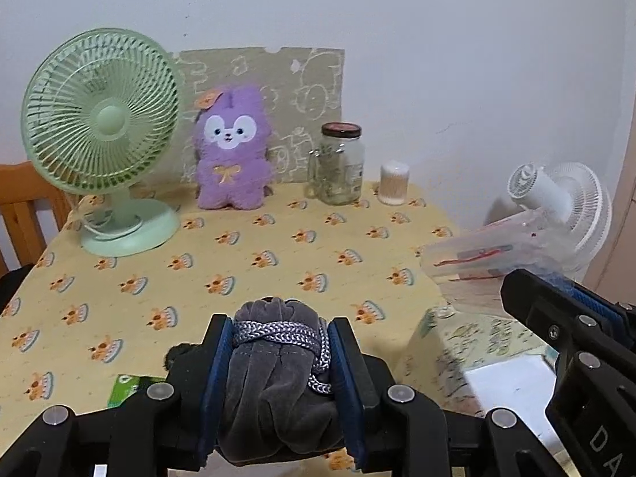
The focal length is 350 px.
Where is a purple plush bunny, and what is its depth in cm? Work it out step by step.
Pixel: (231, 151)
Opposite edges: (195, 149), (266, 147)
Span in pixels = √((266 - 195)² + (149 - 147)²) = 71 px
Physical span ≈ 12.5 cm
Depth = focal length × physical span / span in pixels = 350 × 12.5 / 71 = 61.6 cm
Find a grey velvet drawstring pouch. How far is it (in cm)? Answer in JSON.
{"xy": [279, 390], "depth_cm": 9.7}
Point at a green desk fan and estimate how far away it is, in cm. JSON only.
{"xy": [104, 131], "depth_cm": 36.5}
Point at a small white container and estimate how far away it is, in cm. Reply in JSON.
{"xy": [395, 183], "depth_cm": 62.1}
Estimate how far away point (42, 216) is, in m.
0.685
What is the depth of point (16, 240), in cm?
68.6
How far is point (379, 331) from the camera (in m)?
0.360
